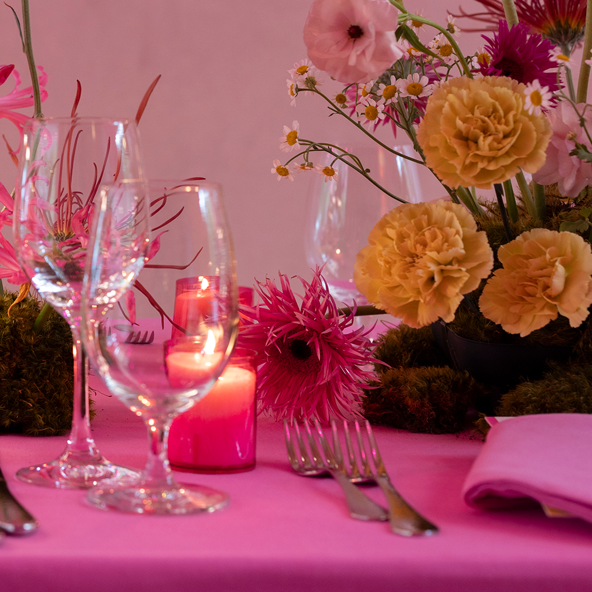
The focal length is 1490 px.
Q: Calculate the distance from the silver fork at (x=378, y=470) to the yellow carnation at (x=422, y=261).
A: approx. 13.0 centimeters
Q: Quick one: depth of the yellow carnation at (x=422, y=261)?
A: approx. 87.0 centimeters
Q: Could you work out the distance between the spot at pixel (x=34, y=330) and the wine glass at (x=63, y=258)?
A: approx. 10.5 centimeters
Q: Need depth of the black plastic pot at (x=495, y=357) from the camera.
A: approx. 95.6 centimeters
